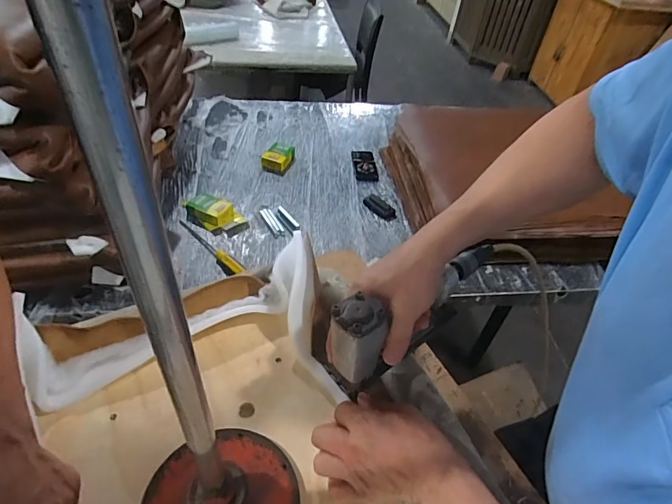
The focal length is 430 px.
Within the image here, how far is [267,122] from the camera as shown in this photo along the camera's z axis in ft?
5.284

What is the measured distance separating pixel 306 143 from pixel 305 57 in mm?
1060

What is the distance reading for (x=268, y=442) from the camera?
1.515 ft

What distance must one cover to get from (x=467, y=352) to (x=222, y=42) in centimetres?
207.1

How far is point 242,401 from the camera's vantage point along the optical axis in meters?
0.505

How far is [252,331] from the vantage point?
0.582 meters

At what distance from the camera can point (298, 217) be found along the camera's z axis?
1272 mm

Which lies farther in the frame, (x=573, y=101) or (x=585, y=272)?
(x=585, y=272)

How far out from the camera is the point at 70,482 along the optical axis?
0.382 meters

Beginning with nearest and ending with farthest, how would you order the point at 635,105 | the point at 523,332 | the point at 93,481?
the point at 635,105 → the point at 93,481 → the point at 523,332

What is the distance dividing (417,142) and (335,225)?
350 mm

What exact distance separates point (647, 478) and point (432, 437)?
0.670ft

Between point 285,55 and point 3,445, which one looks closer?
point 3,445

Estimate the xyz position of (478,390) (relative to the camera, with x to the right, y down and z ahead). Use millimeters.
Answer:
(505, 489, 1514)

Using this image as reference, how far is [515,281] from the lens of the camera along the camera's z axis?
45.66 inches

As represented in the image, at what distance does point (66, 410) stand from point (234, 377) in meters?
0.181

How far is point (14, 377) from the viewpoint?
0.391 m

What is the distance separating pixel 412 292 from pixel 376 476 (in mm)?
180

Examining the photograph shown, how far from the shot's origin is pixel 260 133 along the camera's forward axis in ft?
5.090

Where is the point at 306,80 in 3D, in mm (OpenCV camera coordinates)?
(-188, -1099, 2749)

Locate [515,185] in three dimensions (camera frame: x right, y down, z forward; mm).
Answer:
(177, -65, 421)

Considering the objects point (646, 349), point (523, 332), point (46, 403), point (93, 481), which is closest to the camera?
point (646, 349)
